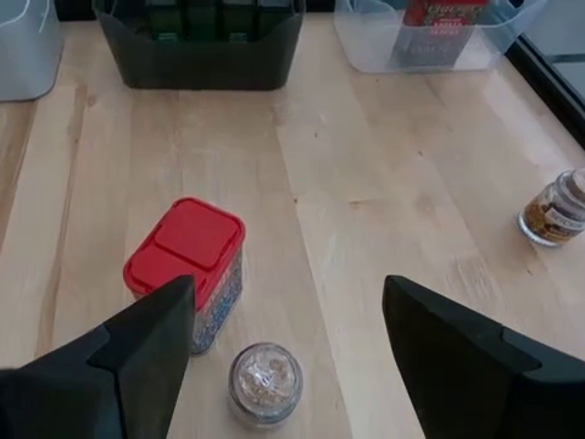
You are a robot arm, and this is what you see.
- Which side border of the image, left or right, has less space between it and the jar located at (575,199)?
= right
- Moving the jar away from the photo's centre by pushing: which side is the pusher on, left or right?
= left
